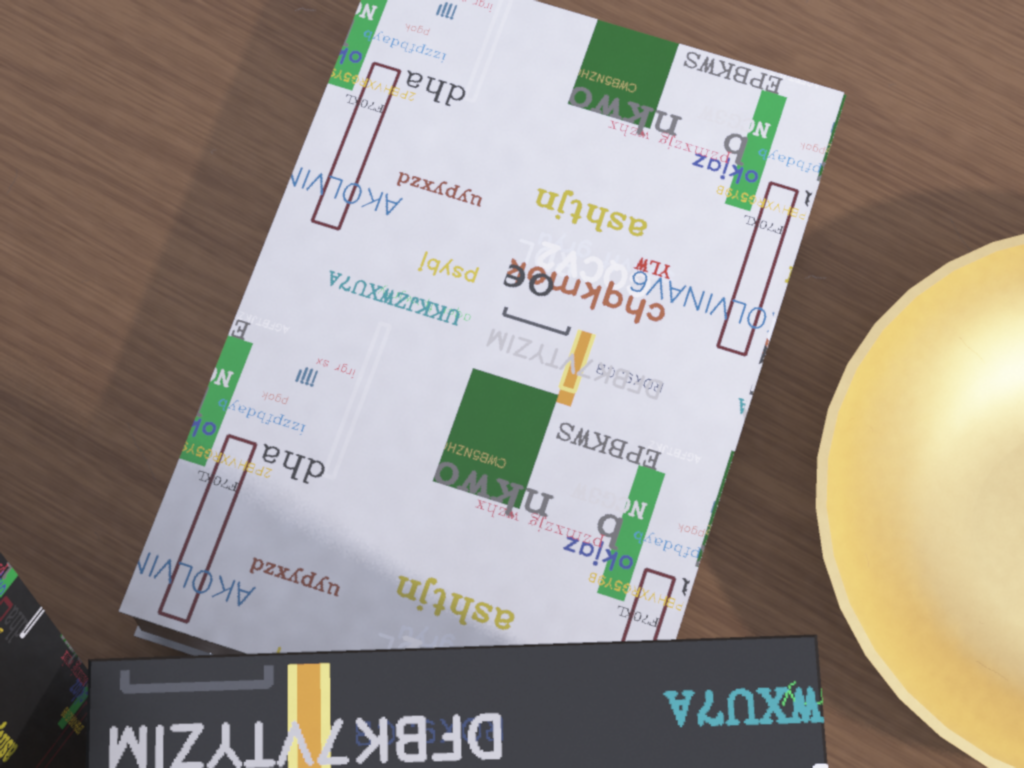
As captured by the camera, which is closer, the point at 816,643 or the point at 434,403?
the point at 816,643

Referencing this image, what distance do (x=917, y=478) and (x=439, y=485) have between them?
0.473 feet

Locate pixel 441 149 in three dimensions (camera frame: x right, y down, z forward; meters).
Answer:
(-0.021, -0.071, 0.717)

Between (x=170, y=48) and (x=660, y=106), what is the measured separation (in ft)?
0.531

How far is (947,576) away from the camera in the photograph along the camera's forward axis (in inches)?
27.59

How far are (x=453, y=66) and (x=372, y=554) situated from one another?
0.513ft

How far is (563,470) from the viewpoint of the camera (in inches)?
26.91

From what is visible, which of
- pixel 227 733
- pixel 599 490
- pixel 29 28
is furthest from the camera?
pixel 29 28

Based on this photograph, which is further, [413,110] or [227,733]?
[413,110]

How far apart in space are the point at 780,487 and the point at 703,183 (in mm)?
95

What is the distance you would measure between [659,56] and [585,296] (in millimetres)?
83

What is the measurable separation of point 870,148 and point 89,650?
0.288 m

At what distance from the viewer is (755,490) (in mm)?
714

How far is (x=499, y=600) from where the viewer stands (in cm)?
67.1

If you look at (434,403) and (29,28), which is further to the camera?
(29,28)

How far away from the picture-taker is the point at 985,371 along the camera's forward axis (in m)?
0.716

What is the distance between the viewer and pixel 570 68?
0.726m

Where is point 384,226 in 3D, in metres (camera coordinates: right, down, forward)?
(-0.038, -0.047, 0.709)

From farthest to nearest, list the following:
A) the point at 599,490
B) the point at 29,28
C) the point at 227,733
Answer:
the point at 29,28 > the point at 599,490 > the point at 227,733

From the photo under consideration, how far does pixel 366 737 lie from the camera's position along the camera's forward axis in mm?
485

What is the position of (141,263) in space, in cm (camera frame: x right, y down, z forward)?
(-11.5, -3.8, 73.7)

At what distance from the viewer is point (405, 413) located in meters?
0.689

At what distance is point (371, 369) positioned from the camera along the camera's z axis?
2.275 feet
